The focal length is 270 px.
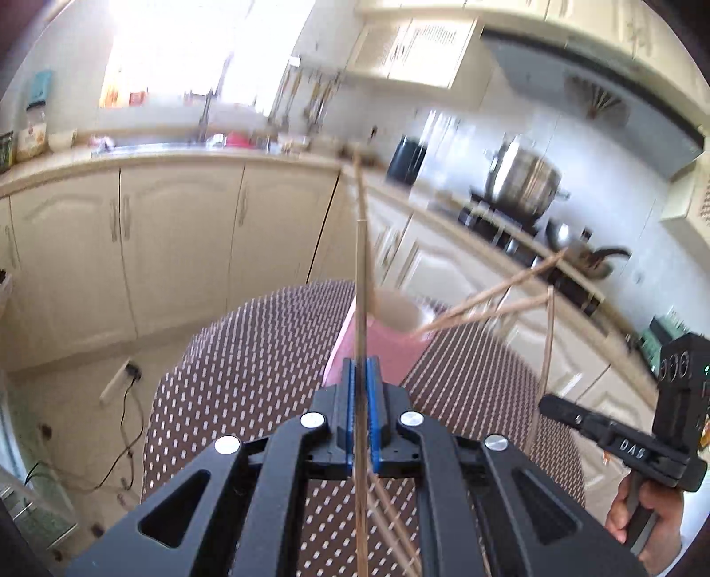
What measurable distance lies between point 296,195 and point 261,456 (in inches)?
41.22

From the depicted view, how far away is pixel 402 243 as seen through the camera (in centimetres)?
94.7

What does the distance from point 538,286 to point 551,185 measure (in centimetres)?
44.0

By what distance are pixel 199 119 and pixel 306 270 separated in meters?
0.954

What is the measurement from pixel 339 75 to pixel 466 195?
1056 mm

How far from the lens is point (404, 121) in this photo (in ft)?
4.650

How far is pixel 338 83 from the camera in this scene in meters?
1.279

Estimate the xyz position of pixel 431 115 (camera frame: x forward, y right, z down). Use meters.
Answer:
(1.293, 0.440, -1.057)

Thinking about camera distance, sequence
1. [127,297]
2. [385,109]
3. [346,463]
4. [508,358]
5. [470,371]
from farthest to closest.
[385,109] > [127,297] > [508,358] > [470,371] > [346,463]

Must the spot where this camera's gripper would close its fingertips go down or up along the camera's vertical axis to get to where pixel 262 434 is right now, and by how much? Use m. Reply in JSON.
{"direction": "down", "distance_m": 0.090}

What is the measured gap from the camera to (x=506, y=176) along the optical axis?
81.9 cm

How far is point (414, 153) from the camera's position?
43.61 inches

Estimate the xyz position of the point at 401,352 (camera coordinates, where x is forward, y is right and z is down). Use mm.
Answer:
(221, 37, 47)

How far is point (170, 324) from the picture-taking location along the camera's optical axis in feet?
2.943

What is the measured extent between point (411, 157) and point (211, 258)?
957mm

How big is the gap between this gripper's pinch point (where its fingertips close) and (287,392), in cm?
16.1

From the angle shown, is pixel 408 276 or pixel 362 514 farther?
pixel 408 276

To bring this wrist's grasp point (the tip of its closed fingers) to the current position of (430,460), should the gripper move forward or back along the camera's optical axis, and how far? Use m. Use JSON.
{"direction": "back", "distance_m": 0.071}

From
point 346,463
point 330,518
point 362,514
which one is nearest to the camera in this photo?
point 346,463

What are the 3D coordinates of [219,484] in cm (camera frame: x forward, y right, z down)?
(4.7, -3.2, 4.4)

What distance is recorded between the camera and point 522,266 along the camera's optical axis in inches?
28.28

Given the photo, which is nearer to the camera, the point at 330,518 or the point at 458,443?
the point at 458,443

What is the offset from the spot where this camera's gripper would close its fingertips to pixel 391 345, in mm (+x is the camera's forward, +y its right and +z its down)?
(87, 29, 5)

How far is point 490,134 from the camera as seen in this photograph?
110.2 cm

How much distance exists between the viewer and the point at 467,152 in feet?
4.012

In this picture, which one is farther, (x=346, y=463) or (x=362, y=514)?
(x=362, y=514)

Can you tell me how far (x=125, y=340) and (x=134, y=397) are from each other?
0.775 ft
